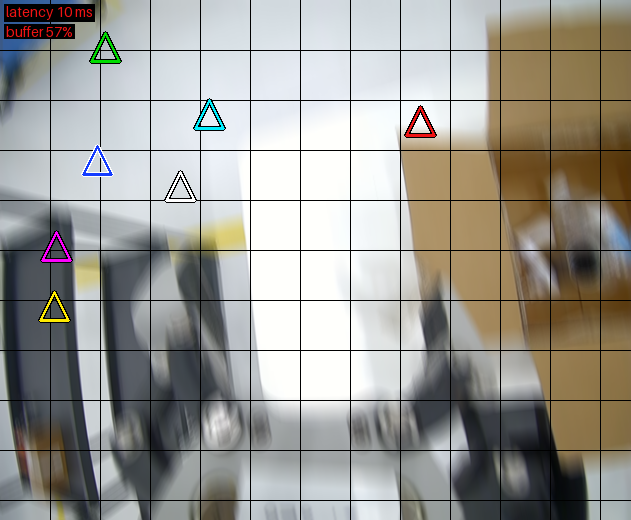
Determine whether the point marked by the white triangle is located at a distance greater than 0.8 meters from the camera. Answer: yes
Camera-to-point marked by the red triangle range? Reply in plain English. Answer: The distance between the lens and the point marked by the red triangle is 0.45 meters.
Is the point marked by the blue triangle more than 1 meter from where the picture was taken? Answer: yes
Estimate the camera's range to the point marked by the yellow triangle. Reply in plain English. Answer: The distance from the camera to the point marked by the yellow triangle is 0.60 meters.
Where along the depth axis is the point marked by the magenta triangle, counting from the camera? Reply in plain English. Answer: The distance from the camera to the point marked by the magenta triangle is 0.62 meters.
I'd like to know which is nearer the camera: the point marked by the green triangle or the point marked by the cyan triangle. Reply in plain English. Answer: Between the point marked by the green triangle and the point marked by the cyan triangle, the one that comes first in depth is the point marked by the cyan triangle.
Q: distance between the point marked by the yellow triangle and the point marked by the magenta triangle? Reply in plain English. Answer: From the point marked by the yellow triangle to the point marked by the magenta triangle it is 0.17 meters.
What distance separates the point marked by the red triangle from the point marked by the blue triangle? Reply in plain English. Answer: distance from the point marked by the red triangle to the point marked by the blue triangle is roughly 2.11 meters
